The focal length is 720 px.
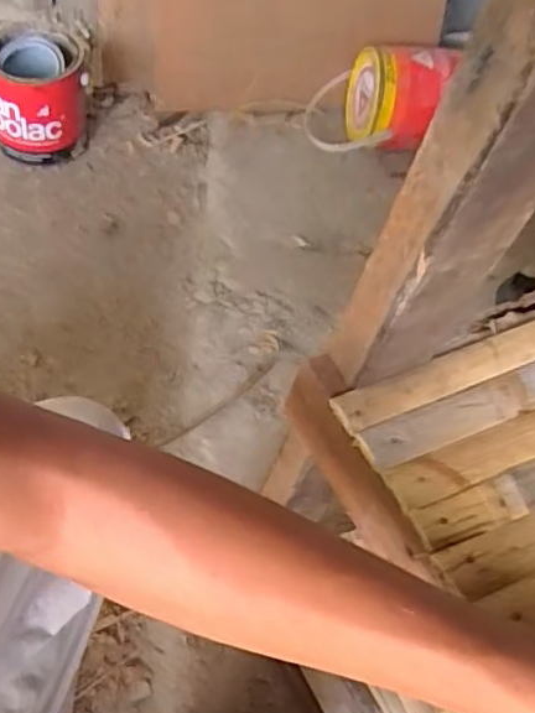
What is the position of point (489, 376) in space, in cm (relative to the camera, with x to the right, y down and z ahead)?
(13.5, 1.4, 49.4)

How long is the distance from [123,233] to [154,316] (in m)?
0.163

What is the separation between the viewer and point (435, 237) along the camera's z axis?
1.215ft

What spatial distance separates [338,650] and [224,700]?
475mm

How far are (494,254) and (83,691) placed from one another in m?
0.595

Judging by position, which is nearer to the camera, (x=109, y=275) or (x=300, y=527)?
(x=300, y=527)

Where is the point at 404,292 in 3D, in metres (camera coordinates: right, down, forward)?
(0.067, -0.033, 0.400)

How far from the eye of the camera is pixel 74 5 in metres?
1.337

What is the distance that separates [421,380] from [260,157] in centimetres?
84.5

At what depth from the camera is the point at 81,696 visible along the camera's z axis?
0.718 m

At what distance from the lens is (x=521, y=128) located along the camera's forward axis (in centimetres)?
32.5

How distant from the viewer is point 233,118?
1237mm

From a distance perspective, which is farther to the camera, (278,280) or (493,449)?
(278,280)

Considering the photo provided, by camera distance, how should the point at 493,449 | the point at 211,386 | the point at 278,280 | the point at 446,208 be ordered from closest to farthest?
the point at 446,208
the point at 493,449
the point at 211,386
the point at 278,280

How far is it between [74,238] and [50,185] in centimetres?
14.6

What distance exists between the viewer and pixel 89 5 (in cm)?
132.5

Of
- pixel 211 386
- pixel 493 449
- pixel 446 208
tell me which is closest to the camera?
pixel 446 208

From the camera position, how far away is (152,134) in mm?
1227

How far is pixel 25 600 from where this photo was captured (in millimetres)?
532

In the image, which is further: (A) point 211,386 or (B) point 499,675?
(A) point 211,386

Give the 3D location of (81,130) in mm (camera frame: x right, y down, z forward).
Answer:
(-317, -377, 1187)

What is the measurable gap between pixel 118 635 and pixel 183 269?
535mm

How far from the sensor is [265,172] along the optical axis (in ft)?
4.082
